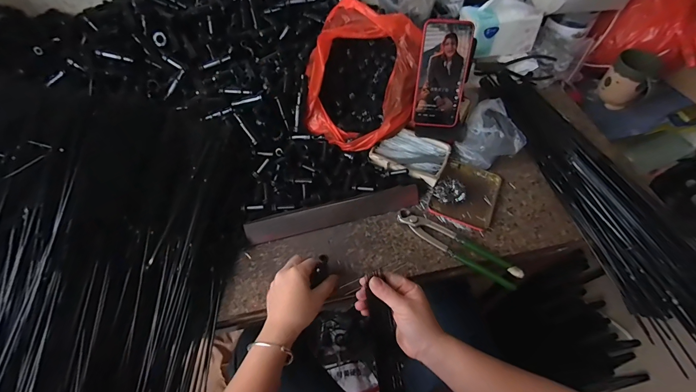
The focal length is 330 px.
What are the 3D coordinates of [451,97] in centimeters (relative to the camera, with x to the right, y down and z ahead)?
(17.5, -16.6, 56.3)

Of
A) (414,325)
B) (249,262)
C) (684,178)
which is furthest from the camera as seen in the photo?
(684,178)

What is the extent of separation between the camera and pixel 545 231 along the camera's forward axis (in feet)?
1.77

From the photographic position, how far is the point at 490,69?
72.7 centimetres

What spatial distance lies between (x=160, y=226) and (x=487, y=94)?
0.66 metres

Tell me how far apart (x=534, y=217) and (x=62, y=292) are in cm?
67.1

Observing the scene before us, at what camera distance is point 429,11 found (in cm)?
73.4

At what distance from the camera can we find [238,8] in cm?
70.8

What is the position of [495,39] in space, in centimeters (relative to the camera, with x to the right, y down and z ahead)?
(31.9, -33.9, 72.1)

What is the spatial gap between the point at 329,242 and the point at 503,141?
0.34 meters

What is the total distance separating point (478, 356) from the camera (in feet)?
1.29

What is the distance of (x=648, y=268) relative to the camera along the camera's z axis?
0.48 metres

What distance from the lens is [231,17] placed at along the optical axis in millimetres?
704

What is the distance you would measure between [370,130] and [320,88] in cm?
12.0

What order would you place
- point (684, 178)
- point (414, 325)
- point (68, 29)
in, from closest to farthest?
point (414, 325)
point (68, 29)
point (684, 178)

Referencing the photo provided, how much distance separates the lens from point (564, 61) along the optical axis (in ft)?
2.36

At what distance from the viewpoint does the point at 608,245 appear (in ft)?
1.67

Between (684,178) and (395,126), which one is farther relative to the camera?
(684,178)

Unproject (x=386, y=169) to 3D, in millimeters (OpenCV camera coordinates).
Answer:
(68, -46, 585)

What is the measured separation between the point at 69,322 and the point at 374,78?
57.8 centimetres

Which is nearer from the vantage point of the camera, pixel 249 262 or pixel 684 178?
pixel 249 262

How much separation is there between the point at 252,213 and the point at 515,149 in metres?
0.47
